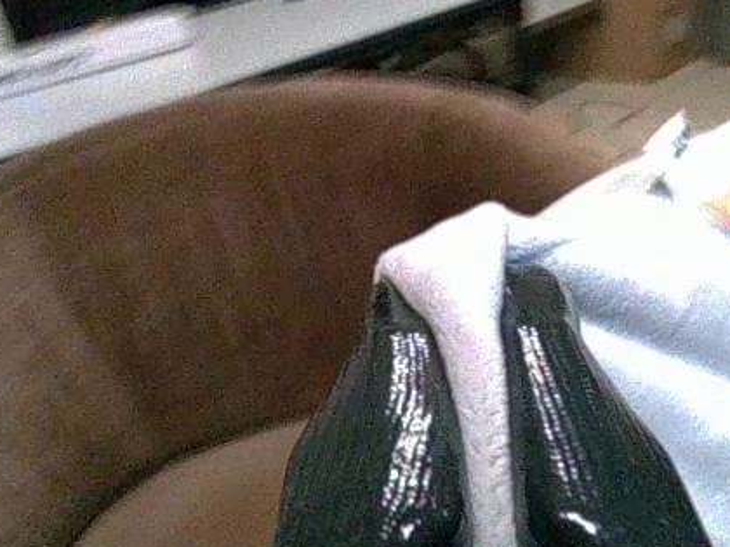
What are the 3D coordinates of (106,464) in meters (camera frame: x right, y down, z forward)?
(-0.272, 0.202, 0.775)

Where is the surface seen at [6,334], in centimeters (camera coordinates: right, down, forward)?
(-34.9, 5.9, 71.1)

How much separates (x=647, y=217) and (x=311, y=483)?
8.9cm

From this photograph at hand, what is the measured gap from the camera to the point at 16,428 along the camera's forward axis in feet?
2.307

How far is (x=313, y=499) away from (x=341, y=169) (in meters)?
0.735

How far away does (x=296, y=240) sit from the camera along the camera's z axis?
0.789 metres

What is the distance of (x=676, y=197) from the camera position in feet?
0.464

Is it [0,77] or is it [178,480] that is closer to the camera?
[178,480]

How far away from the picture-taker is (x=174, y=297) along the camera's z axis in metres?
0.777

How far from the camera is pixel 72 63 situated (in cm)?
116.9

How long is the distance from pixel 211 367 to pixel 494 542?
0.759m

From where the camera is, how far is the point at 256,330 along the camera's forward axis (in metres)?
0.799

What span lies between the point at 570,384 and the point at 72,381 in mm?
755

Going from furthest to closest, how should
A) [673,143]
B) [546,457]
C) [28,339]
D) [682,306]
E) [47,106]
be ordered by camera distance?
1. [47,106]
2. [28,339]
3. [673,143]
4. [682,306]
5. [546,457]

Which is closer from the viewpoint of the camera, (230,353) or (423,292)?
(423,292)

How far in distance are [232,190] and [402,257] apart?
2.374ft

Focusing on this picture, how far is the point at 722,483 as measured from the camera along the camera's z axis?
99 millimetres

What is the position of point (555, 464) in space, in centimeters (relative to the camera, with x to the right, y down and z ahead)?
(1.7, 1.7, 6.2)

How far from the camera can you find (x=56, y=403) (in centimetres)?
73.3

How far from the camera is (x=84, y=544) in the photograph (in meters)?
0.747

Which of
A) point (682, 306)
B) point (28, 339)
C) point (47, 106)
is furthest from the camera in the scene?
point (47, 106)

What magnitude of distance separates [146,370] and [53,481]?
0.137 metres

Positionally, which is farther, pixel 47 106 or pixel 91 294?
pixel 47 106
